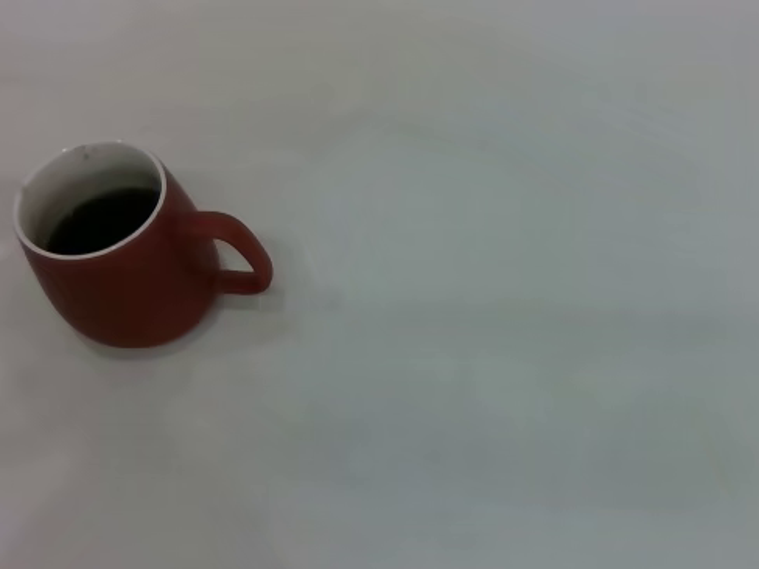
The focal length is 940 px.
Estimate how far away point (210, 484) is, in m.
0.53
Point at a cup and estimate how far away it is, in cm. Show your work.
Pixel: (115, 265)
Opposite edges: (84, 144), (189, 332)
Size in pixels = sqrt((189 - 84)^2 + (332 - 144)^2) = 215 px
Real size ≈ 11.9 cm
Distance = focal length * real size / size in pixels = 940 * 11.9 / 215 = 52.0 cm
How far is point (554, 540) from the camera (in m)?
0.51
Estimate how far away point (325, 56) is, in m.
0.70
